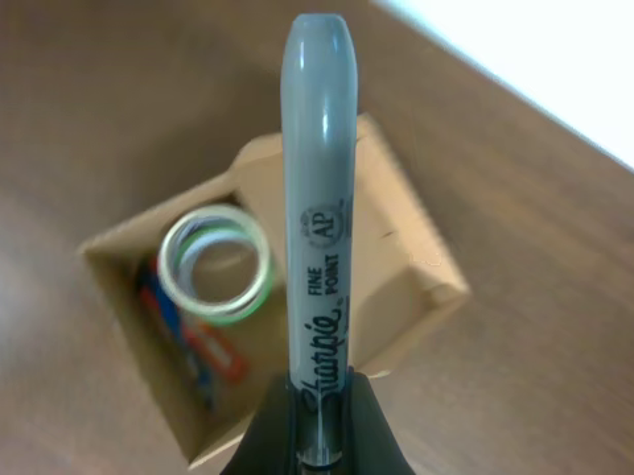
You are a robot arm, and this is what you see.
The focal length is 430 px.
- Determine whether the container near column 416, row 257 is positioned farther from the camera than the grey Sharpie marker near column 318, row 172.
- yes
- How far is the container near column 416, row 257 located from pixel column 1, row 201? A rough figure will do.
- about 419 millimetres
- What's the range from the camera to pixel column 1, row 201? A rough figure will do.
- about 431 millimetres
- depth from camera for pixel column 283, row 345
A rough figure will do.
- about 426 millimetres
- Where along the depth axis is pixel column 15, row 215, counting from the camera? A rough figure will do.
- about 429 millimetres
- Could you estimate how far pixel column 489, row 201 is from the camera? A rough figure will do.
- about 471 millimetres
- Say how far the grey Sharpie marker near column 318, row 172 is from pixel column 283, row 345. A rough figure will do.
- about 380 millimetres
